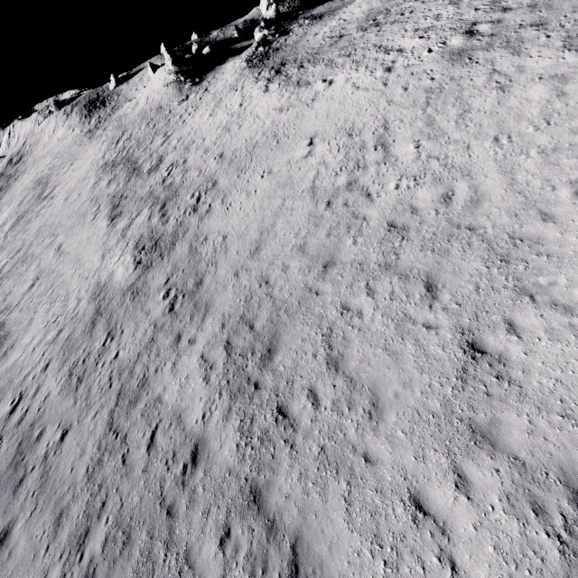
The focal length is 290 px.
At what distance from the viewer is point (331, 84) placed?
71.7ft

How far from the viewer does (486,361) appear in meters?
7.56

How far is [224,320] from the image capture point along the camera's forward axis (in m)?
12.3

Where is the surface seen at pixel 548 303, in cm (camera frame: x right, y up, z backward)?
(693, -40, -771)

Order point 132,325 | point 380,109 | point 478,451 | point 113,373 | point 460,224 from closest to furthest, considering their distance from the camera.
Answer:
point 478,451 < point 460,224 < point 113,373 < point 132,325 < point 380,109

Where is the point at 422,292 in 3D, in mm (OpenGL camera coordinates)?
(4386, -104, -9516)

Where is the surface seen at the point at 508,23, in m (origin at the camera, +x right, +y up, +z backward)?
(11.89, 14.39, -15.69)

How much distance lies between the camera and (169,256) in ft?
56.1

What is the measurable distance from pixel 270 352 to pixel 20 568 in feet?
32.0

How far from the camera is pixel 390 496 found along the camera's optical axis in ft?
21.7

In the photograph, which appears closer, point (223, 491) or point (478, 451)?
point (478, 451)

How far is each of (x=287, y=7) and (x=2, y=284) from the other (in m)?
89.8

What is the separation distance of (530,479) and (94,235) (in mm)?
28598

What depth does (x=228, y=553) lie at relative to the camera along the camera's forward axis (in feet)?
23.1

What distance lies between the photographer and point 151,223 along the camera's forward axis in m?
20.6

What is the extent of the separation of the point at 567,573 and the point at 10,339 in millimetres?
26770

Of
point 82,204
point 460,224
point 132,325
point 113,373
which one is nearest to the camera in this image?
point 460,224

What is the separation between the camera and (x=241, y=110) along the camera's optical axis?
27016 mm

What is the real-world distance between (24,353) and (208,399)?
14.2 m

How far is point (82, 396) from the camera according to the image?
1262 cm

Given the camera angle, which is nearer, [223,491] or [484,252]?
[223,491]

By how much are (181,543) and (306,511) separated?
11.6 ft

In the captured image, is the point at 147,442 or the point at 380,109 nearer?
the point at 147,442
